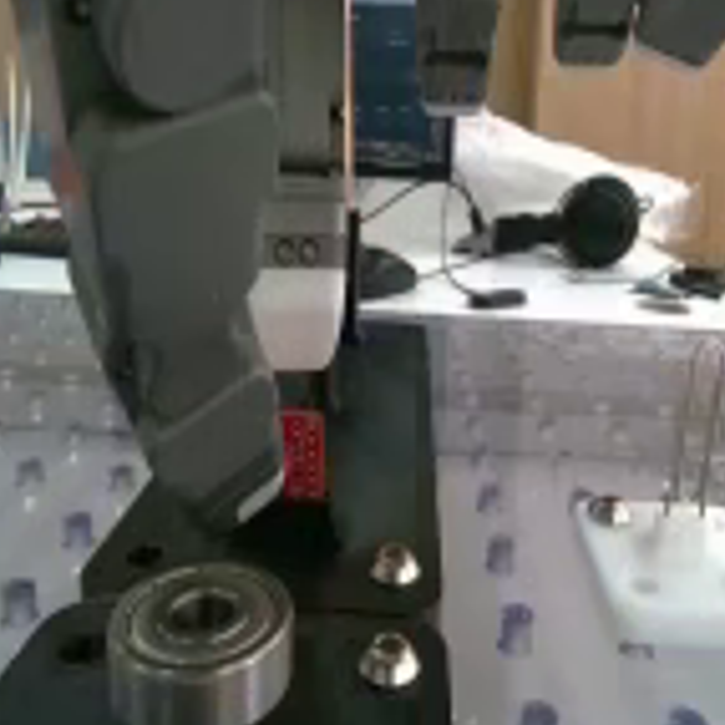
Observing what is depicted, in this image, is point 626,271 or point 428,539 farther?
point 626,271

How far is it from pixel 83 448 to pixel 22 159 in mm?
1268

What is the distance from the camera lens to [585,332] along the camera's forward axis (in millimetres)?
341

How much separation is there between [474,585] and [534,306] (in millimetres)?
594

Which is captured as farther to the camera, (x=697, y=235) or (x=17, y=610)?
(x=697, y=235)

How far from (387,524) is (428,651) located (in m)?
0.038

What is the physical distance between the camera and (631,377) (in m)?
0.282

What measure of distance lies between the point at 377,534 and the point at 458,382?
0.122 meters

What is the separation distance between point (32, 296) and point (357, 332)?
186 millimetres

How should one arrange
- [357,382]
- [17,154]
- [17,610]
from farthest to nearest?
[17,154], [357,382], [17,610]

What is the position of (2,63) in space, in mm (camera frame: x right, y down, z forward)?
(-1423, -897, 2808)

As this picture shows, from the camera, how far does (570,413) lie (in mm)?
245

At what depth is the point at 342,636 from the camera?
12.1cm

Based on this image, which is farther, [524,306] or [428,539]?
[524,306]

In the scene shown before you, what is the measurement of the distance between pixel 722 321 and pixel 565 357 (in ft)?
1.542

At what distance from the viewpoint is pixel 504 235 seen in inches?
38.47

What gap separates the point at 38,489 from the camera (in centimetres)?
18.8

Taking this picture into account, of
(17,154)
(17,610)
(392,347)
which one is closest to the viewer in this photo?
(17,610)

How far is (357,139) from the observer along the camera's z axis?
976 mm

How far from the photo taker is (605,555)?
0.486ft

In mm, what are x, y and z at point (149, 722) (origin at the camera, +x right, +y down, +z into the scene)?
(-26, 33, 89)

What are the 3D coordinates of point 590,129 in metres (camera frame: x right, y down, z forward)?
(0.809, -0.623, 2.367)

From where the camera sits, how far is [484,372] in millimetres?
279
